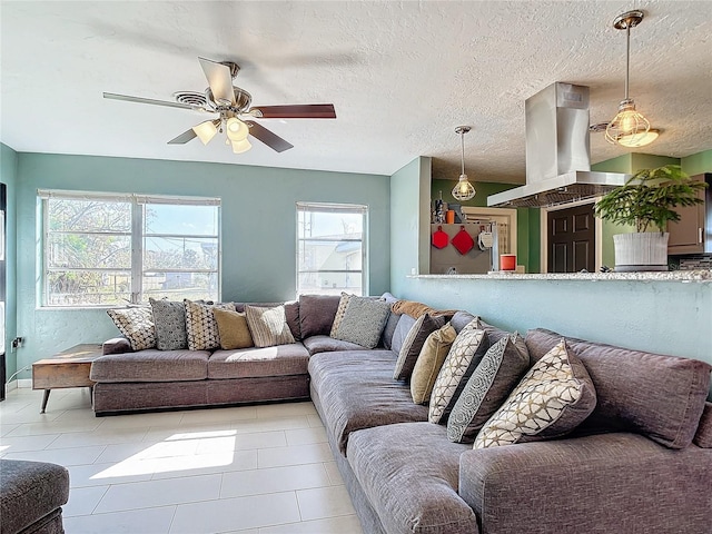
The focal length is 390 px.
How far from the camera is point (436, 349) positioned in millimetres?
2178

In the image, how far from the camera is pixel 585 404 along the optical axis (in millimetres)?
1319

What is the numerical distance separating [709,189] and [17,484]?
5.68 m

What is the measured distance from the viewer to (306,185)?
16.0 feet

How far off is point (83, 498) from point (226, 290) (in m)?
2.74

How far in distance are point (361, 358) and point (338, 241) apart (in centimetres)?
219

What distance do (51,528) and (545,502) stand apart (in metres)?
1.86

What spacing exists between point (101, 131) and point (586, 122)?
156 inches

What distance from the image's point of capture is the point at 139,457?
2.51 metres

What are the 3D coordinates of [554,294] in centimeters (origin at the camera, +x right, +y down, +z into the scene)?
(112, 15, 219)

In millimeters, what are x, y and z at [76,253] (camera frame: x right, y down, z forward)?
(-3103, -154, 4297)

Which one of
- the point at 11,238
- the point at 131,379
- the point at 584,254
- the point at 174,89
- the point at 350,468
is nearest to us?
the point at 350,468

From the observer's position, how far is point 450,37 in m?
2.06

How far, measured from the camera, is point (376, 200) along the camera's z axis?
16.8ft

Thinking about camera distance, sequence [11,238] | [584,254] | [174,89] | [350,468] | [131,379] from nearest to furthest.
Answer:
1. [350,468]
2. [174,89]
3. [131,379]
4. [11,238]
5. [584,254]

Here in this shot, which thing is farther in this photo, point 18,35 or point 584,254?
point 584,254

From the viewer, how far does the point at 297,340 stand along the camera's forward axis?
4270 millimetres

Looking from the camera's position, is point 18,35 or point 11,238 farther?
point 11,238

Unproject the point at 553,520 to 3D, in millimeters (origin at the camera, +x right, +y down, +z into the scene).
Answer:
(609, 780, 1194)

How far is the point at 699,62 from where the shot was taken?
2311mm

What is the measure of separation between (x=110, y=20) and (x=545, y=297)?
8.94 ft

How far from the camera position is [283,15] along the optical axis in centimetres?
187
